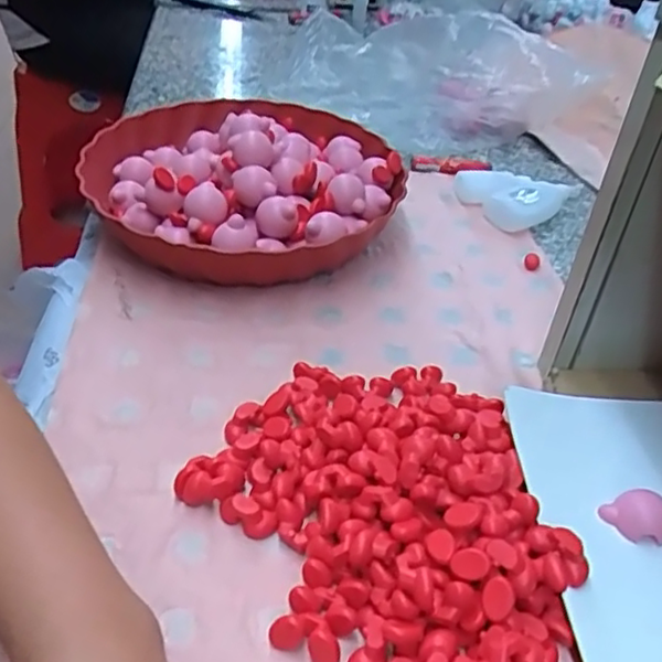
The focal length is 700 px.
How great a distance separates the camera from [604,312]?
41.1 cm

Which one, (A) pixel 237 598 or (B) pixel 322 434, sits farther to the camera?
(B) pixel 322 434

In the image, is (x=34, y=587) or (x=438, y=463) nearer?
(x=34, y=587)

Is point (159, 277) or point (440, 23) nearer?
point (159, 277)

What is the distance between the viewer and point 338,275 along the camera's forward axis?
0.51 metres

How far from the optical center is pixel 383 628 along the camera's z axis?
29.3cm

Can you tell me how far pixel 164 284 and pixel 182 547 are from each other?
0.22 meters

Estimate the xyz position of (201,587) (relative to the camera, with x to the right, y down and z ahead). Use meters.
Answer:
(-0.060, 0.119, 0.323)

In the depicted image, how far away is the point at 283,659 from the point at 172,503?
0.325ft

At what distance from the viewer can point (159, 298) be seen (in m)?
0.48

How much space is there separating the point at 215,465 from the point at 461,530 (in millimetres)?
127

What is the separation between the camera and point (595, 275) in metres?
0.40

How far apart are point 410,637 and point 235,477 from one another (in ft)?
0.38

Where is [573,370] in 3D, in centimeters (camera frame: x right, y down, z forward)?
(14.9, 2.4, 43.0)

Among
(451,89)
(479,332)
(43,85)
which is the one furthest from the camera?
(43,85)

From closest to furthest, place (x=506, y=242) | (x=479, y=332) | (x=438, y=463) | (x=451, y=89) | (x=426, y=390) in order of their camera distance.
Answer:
(x=438, y=463) < (x=426, y=390) < (x=479, y=332) < (x=506, y=242) < (x=451, y=89)

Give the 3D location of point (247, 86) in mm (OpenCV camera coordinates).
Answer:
(-101, -297, 848)

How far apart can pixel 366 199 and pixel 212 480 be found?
27.1 centimetres

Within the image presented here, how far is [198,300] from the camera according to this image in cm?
49.0

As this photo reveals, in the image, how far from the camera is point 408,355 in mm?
457

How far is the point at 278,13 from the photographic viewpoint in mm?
1043

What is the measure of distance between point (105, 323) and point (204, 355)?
70 mm

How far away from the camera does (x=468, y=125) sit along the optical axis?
28.01 inches
